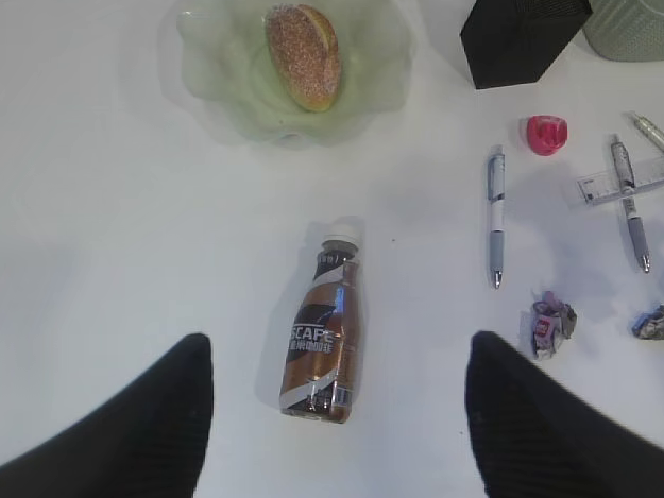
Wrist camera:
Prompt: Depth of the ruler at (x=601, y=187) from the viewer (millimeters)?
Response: 537 mm.

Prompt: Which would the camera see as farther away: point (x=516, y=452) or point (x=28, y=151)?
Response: Point (x=28, y=151).

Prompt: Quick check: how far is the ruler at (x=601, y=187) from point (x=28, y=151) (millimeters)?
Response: 561 mm.

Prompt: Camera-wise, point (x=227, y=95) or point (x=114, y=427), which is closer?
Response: Point (x=114, y=427).

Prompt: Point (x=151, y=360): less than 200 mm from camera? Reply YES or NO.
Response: NO.

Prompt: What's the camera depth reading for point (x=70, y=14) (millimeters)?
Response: 530 mm.

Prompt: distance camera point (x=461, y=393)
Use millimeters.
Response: 470 mm.

